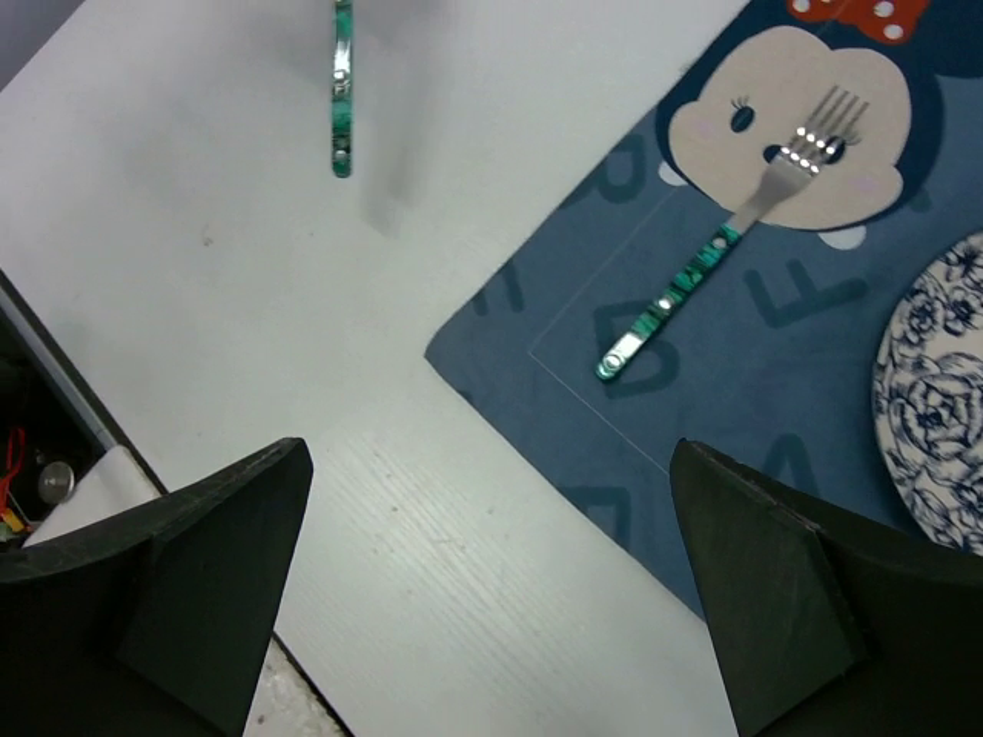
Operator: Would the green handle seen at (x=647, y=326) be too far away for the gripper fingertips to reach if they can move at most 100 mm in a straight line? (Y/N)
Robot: Y.
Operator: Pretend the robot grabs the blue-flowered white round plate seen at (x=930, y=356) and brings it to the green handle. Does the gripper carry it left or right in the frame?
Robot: Left.
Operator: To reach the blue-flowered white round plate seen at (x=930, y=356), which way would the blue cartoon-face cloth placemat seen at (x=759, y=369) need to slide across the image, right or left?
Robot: Right.
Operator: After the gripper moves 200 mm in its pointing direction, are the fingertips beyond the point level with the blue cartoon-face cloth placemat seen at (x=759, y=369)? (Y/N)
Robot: Y.
